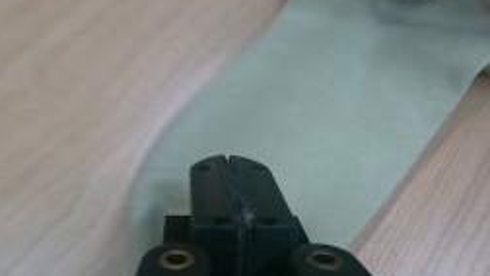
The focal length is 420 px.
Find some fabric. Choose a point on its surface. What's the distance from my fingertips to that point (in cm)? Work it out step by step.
Where the fingertips would meet: pixel (222, 207), depth: about 11.4 cm
Fabric: pixel (327, 105), depth: about 15.4 cm
Forward = object depth - fingertip depth = 15.4 - 11.4 = 4.0 cm
Right of the fingertips: about 4.2 cm
Down from the fingertips: about -3.4 cm
Straight-line distance = sqrt(forward^2 + right^2 + down^2) = sqrt(4.0^2 + 4.2^2 + (-3.4)^2) = 6.7 cm
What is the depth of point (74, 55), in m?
0.17
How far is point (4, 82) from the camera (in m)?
0.17
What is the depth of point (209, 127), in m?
0.15
